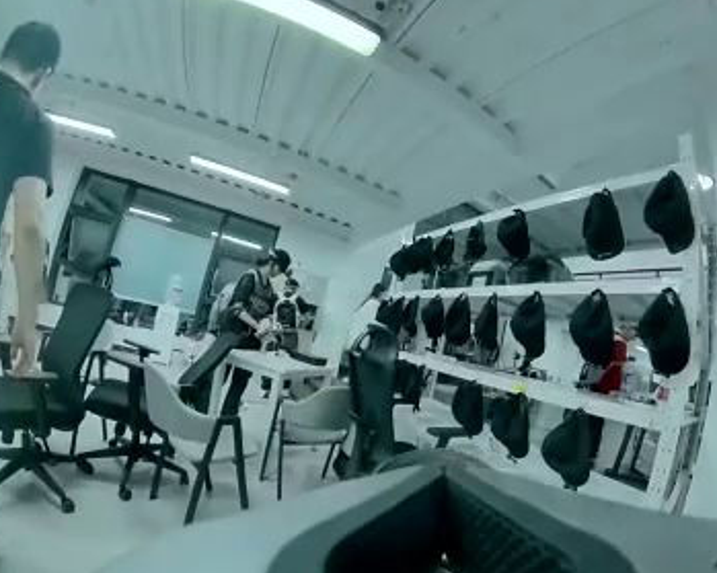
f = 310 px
Ranking point (200, 415) and point (574, 124) by depth, the farther comes out as point (574, 124).
Ranking point (183, 452) and point (416, 31) by depth, the farther comes out as point (416, 31).
Ranking point (214, 74) and point (465, 91) by depth, the farther comes out as point (214, 74).
